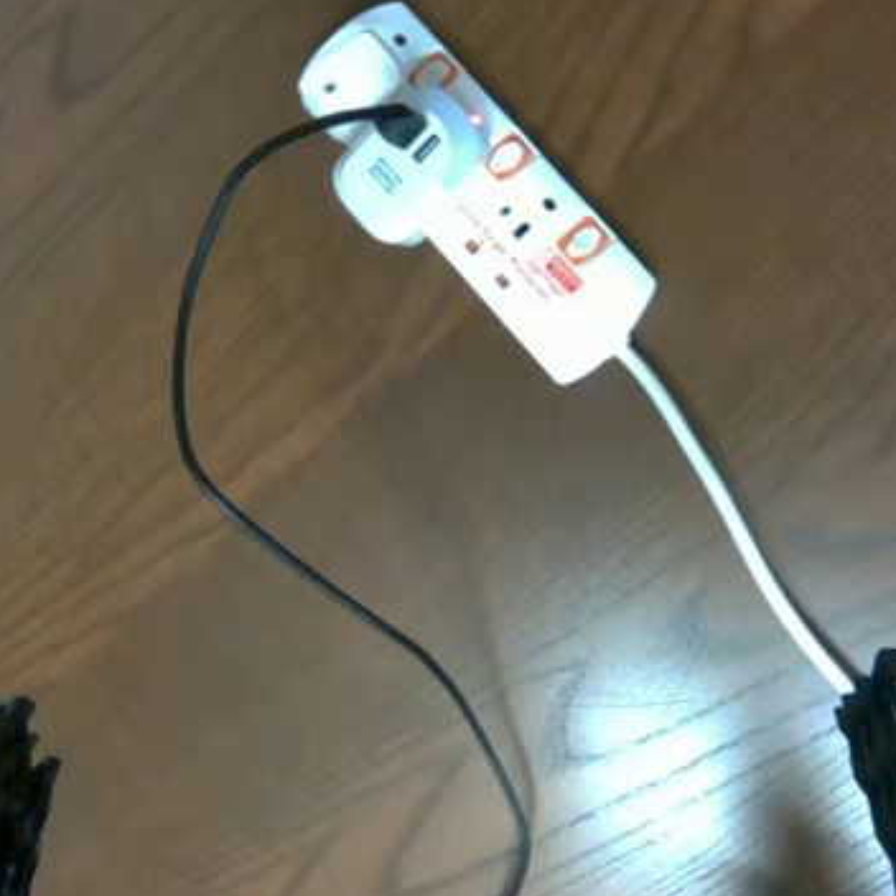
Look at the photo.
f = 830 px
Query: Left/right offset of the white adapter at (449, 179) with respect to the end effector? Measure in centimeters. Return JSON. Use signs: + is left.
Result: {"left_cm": -1.3}
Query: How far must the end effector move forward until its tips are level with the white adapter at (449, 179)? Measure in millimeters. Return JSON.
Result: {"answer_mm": 315}
